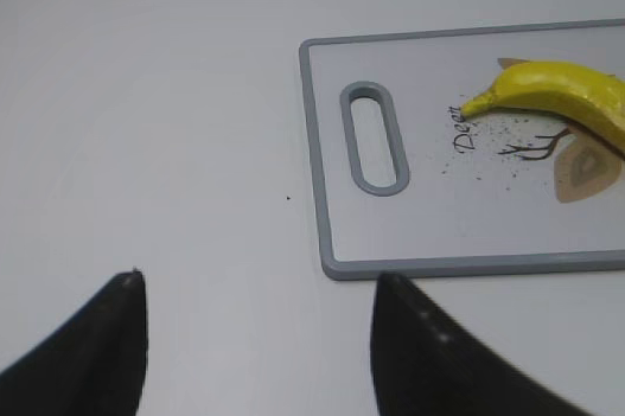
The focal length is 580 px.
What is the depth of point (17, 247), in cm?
40.0
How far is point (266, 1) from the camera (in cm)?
55.4
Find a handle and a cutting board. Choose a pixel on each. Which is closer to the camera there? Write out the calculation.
Handle: pixel (359, 90), depth ≈ 46.6 cm
Cutting board: pixel (463, 204), depth ≈ 39.1 cm
Comparison: 39.1 < 46.6
Closer: cutting board
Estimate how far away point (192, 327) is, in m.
0.356
